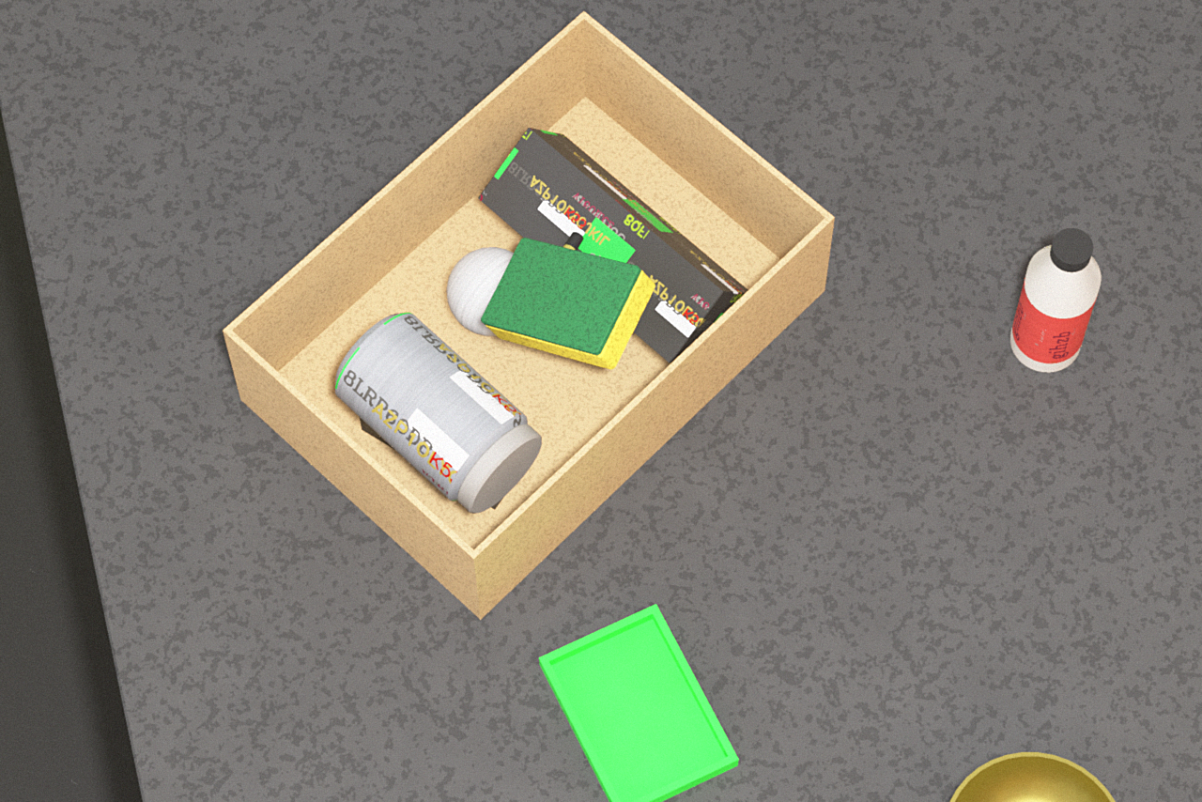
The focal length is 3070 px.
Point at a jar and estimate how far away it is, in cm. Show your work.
Pixel: (438, 411)
Edges: (358, 339), (516, 484)
Size in pixels = √((516 − 358)² + (484 − 339)²) = 214 px
Physical size ≈ 15.7 cm
Depth = focal length × physical size ÷ size in pixels = 3070 × 15.7 ÷ 214 = 225.2 cm
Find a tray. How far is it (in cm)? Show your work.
Pixel: (638, 710)
Edges: (579, 741), (696, 682)
Size in pixels = √((696 − 579)² + (741 − 682)²) = 131 px
Physical size ≈ 9.7 cm
Depth = focal length × physical size ÷ size in pixels = 3070 × 9.7 ÷ 131 = 227.3 cm
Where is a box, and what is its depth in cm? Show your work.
Pixel: (613, 227)
Edges: (508, 155), (709, 327)
Size in pixels = √((709 − 508)² + (327 − 155)²) = 265 px
Physical size ≈ 20.8 cm
Depth = focal length × physical size ÷ size in pixels = 3070 × 20.8 ÷ 265 = 241.0 cm
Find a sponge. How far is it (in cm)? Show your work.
Pixel: (568, 302)
Edges: (553, 353), (581, 252)
Size in pixels = √((581 − 553)² + (353 − 252)²) = 105 px
Physical size ≈ 7.9 cm
Depth = focal length × physical size ÷ size in pixels = 3070 × 7.9 ÷ 105 = 231.0 cm
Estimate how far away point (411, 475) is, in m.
2.330
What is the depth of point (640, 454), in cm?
231.5
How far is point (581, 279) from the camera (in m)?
2.250
